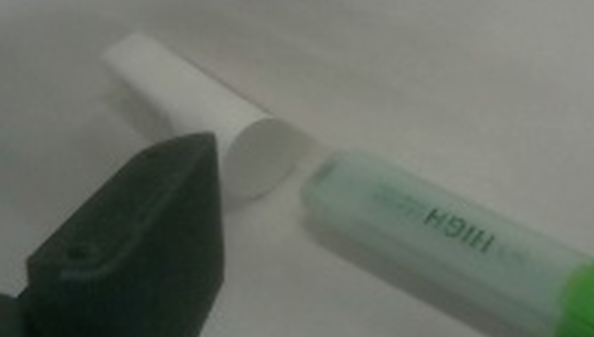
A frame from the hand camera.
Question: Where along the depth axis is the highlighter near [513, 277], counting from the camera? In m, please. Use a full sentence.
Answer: The highlighter near [513, 277] sits 0.155 metres from the camera.

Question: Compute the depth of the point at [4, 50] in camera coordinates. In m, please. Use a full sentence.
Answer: The point at [4, 50] appears at a camera distance of 0.313 metres.

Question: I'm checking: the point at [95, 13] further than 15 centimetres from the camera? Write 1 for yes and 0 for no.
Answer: 1

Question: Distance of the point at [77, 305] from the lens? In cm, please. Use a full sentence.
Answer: The point at [77, 305] lies at roughly 6.7 centimetres from the camera.

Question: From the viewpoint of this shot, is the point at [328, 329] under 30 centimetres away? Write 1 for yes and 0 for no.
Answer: 1

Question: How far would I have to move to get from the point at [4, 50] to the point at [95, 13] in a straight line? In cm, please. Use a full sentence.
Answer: Going straight from the point at [4, 50] to the point at [95, 13] covers 4.2 centimetres.

